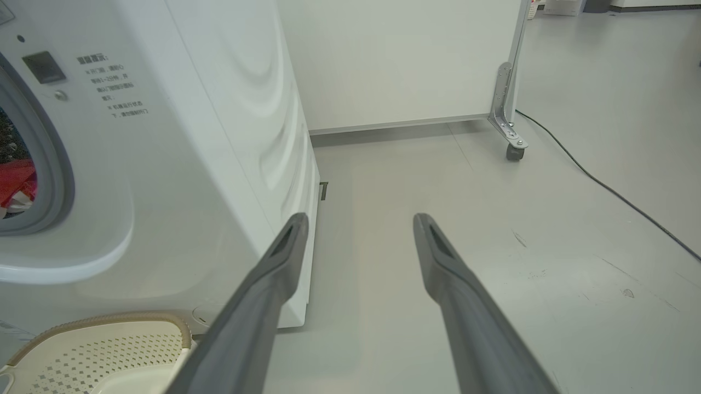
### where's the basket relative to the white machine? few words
On the floor, in front of it

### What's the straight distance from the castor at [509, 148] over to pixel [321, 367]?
29.6 inches

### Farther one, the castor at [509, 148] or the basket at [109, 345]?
the castor

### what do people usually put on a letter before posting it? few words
A postage stamp

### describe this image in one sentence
An open gripper points at a pale grey floor, with a white front-loading washer or dryer and a cream basket on the left, a white panel on a wheeled stand behind, and a black cable on the right.

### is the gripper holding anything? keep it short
No, it's empty

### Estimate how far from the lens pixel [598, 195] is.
25.8 inches

